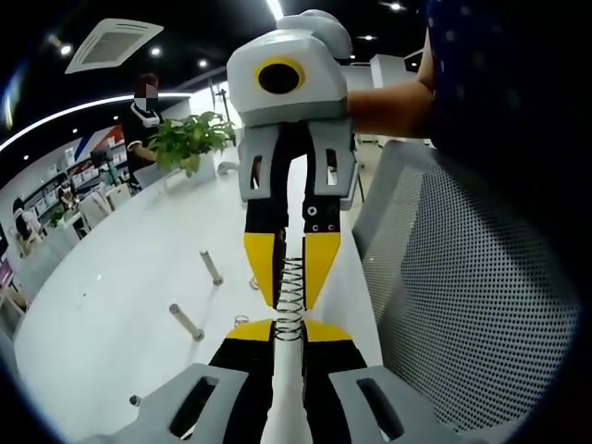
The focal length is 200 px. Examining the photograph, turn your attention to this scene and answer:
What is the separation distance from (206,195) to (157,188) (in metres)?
0.592

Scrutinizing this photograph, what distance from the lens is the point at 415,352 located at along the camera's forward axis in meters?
0.137

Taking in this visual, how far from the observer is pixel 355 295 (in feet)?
0.712

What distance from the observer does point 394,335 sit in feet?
0.593

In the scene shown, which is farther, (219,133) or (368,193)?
(219,133)

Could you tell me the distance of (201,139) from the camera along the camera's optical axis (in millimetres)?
625

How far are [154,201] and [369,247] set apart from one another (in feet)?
2.807

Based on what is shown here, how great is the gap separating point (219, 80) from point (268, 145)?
17.611 feet

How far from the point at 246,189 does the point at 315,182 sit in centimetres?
4.6

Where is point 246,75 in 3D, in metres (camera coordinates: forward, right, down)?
(0.085, -0.027, -0.090)

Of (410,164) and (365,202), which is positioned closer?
(410,164)

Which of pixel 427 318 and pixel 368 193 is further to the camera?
pixel 368 193

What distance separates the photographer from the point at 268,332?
90mm

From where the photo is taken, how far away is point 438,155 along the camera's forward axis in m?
0.166

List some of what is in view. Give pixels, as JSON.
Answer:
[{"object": "spring", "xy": [290, 290]}]

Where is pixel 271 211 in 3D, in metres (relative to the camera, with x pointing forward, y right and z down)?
(0.122, -0.013, -0.012)

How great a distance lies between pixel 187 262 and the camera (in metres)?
0.312

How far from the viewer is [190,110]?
156.89 inches
